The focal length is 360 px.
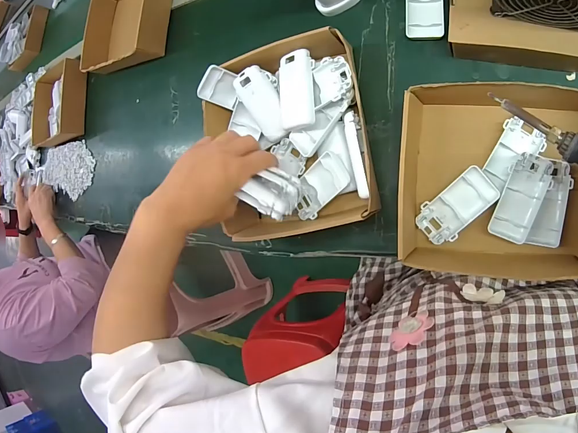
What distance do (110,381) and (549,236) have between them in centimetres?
46.7

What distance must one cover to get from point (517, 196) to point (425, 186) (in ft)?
0.350

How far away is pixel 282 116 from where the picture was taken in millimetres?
395

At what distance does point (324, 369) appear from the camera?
27.5 centimetres

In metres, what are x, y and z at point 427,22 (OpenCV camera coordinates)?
(0.154, -0.227, 0.347)

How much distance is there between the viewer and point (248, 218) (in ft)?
1.619

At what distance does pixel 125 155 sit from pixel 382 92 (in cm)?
48.9

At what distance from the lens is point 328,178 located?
1.315 ft

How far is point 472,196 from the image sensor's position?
340 millimetres

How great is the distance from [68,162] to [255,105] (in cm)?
56.4

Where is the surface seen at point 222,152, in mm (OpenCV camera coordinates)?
(-71, -65, 368)

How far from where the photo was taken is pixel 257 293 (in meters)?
1.311

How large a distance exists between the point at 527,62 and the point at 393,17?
0.574 feet

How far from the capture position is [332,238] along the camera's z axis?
1.451ft

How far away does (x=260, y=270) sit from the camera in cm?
132.2

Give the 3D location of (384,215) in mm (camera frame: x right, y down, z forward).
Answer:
(113, 0, 413)

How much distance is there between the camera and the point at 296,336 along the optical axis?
0.863m
